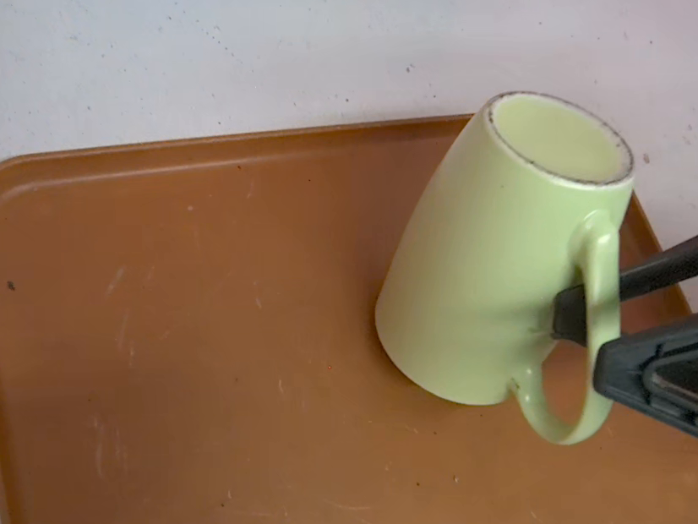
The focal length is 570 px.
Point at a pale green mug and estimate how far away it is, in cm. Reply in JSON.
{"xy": [509, 235], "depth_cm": 21.1}
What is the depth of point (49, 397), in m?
0.231
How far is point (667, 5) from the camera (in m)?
0.465
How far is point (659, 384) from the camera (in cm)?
17.6
